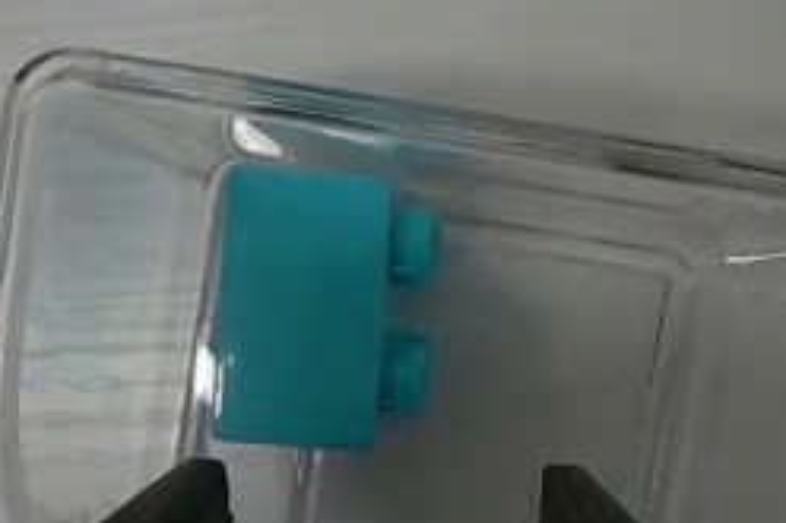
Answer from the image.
### Need to know how long the teal lego is before moving on. Give it in cm. Just the number.
3.3

### Give the depth of the teal lego relative to the camera. Give it in cm. Just the number.
14.7

### Give your best guess for how wide the teal lego is. Give it in cm. Just the number.
2.1

